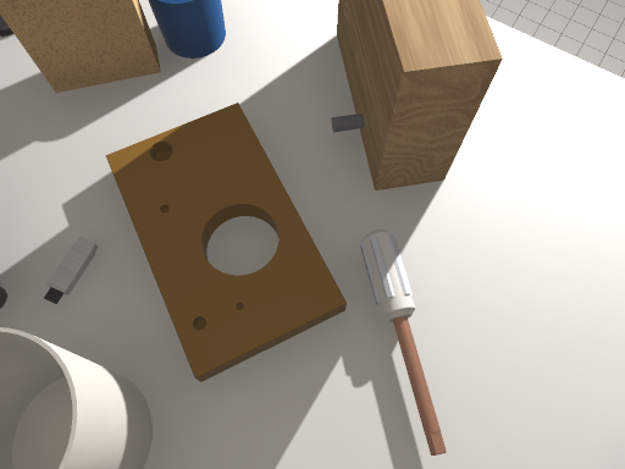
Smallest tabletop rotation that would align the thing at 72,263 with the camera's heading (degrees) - 24 deg
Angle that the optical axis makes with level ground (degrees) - 67 deg
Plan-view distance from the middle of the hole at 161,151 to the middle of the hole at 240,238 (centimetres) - 7 cm
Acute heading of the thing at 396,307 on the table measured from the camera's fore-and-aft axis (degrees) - 12 deg
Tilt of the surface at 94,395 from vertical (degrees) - 1 deg
